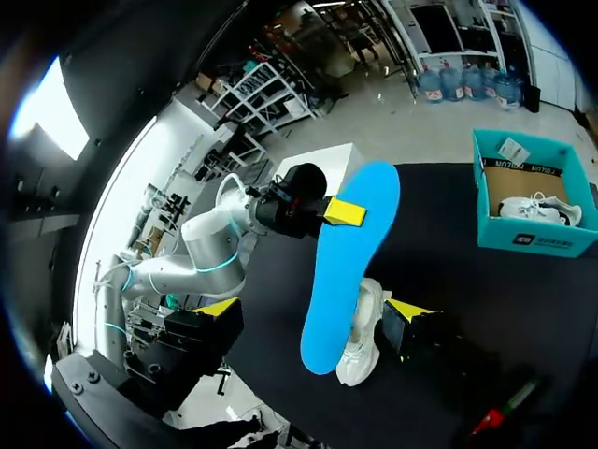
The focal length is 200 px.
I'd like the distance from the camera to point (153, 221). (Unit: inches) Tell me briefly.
Point (153, 221) appears at a camera distance of 123.3 inches.

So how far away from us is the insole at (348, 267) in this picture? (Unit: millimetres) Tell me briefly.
The insole at (348, 267) sits 198 millimetres from the camera.

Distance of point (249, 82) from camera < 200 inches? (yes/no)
yes

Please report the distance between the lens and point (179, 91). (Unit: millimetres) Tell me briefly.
Point (179, 91) has a depth from the camera of 3030 millimetres.

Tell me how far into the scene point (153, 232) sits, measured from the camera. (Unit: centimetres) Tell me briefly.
The estimated depth of point (153, 232) from the camera is 315.0 centimetres.

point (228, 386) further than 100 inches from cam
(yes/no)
no

